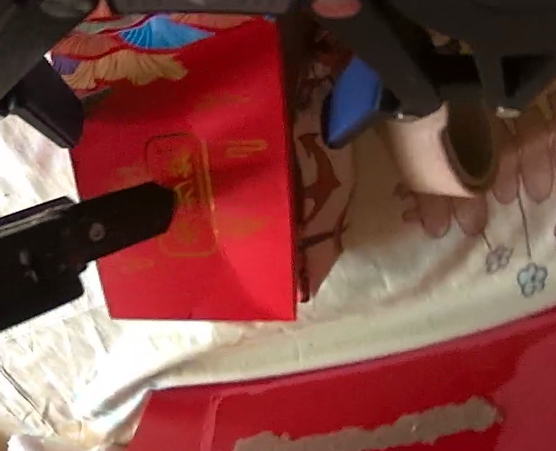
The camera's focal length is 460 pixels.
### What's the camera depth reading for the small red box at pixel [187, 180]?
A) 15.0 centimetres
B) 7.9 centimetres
A) 15.0 centimetres

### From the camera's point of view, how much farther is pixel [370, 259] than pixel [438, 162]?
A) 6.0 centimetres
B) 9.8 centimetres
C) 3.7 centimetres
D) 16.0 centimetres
A) 6.0 centimetres

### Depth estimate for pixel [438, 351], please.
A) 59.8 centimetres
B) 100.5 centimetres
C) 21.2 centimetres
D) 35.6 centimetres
C) 21.2 centimetres

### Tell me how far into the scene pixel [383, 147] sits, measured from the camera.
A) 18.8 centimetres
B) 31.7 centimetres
A) 18.8 centimetres

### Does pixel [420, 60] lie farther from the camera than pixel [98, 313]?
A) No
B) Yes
A) No

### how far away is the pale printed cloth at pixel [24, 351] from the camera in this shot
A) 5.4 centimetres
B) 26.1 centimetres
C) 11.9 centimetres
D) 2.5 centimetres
B) 26.1 centimetres

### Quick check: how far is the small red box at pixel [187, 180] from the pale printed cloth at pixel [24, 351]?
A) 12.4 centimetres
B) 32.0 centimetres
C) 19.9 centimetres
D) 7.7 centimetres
C) 19.9 centimetres

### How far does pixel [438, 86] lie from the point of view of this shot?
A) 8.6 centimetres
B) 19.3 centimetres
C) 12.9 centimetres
A) 8.6 centimetres

